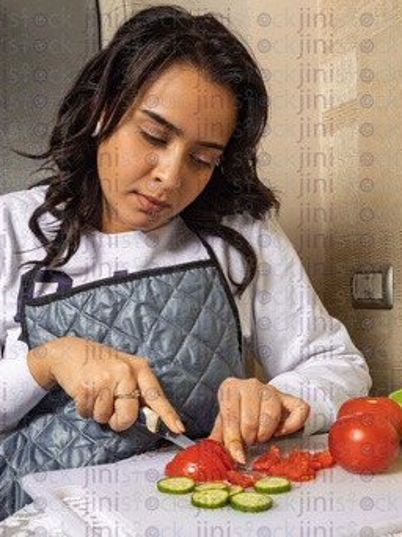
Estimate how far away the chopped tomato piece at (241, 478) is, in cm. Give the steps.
Edges: (227, 472), (255, 482)
Real size ≈ 3.1 cm
Apparent size = sqrt((255 - 227)^2 + (482 - 472)^2) = 30 px
Focal length ≈ 730 px
Distance = focal length * real size / apparent size = 730 * 3.1 / 30 = 75.4 cm
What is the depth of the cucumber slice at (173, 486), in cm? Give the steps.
Edges: (156, 485), (195, 485)
Real size ≈ 3.8 cm
Apparent size = 195 - 156 = 39 px
Distance = focal length * real size / apparent size = 730 * 3.8 / 39 = 71.1 cm
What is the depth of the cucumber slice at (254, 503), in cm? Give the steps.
Edges: (229, 502), (273, 502)
Real size ≈ 4.0 cm
Apparent size = 273 - 229 = 44 px
Distance = focal length * real size / apparent size = 730 * 4.0 / 44 = 66.4 cm
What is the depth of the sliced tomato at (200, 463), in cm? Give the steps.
Edges: (164, 468), (236, 468)
Real size ≈ 7.5 cm
Apparent size = 236 - 164 = 72 px
Distance = focal length * real size / apparent size = 730 * 7.5 / 72 = 76.0 cm
